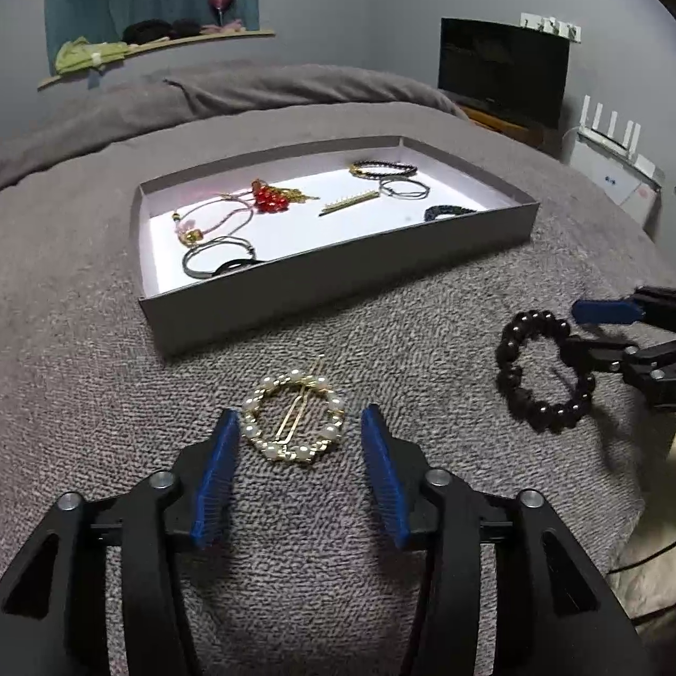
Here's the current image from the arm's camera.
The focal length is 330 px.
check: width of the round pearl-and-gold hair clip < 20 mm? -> No
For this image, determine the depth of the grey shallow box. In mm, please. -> ~134 mm
